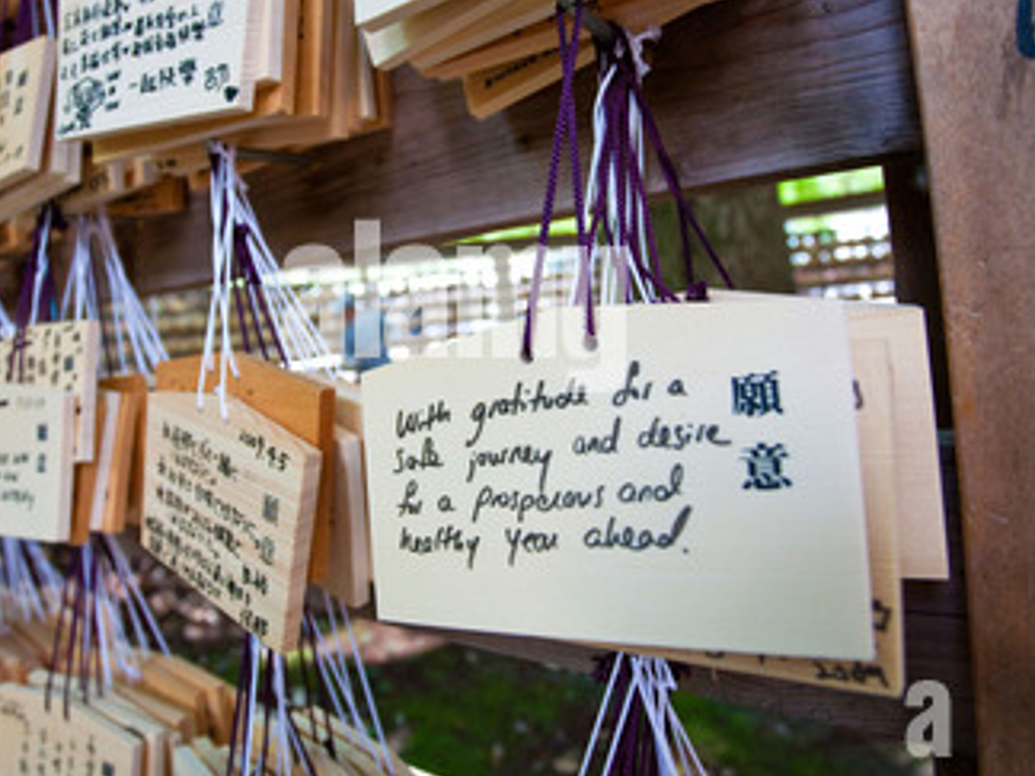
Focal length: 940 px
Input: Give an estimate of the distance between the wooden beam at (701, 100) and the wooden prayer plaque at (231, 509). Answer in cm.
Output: 21.2
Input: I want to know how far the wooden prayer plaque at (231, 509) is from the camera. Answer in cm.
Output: 33.1
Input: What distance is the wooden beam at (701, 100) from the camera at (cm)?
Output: 30.5
